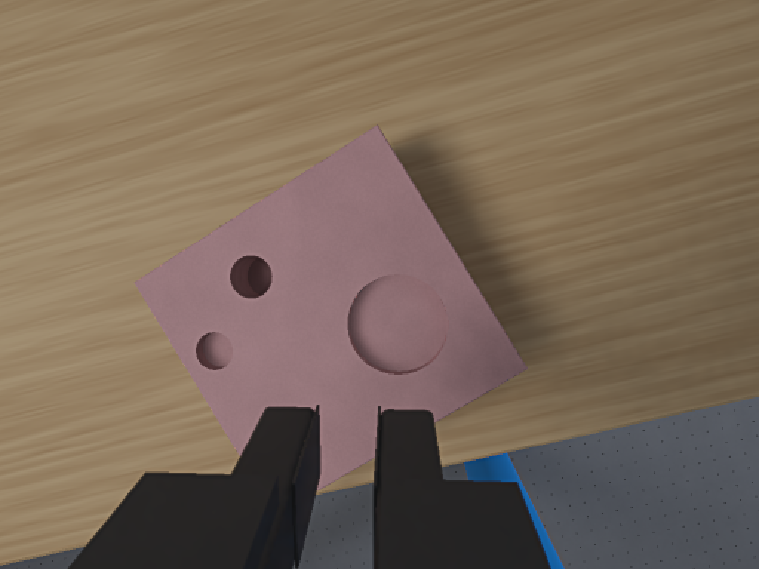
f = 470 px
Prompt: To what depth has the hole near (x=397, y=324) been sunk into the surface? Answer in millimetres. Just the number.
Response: 6

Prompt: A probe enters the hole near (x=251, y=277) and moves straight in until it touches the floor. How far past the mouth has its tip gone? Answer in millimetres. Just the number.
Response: 19

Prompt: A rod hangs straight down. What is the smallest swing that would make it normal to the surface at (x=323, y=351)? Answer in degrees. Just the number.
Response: 0

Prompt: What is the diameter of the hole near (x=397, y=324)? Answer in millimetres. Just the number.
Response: 39

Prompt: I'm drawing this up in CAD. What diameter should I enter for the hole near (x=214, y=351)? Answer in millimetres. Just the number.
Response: 15

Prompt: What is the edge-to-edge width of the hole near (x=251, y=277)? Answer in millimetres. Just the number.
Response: 17

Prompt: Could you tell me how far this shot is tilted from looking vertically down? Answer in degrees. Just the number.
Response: 5

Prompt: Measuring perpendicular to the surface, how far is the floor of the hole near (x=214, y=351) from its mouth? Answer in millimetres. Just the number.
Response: 6

